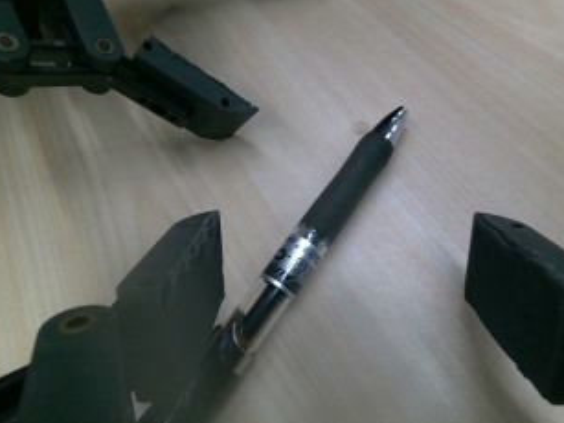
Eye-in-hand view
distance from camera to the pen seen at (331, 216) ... 5 inches
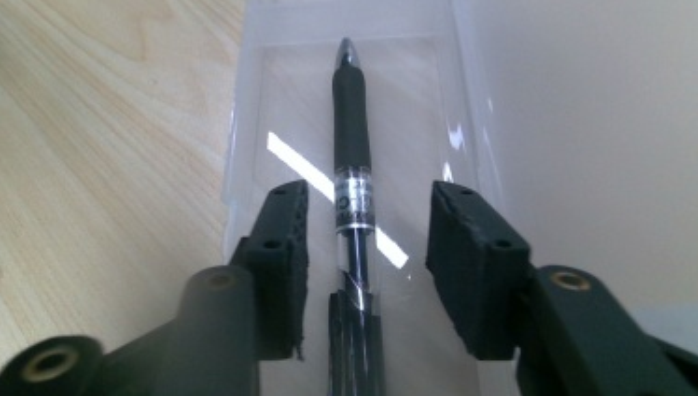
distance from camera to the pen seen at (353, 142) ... 5 inches
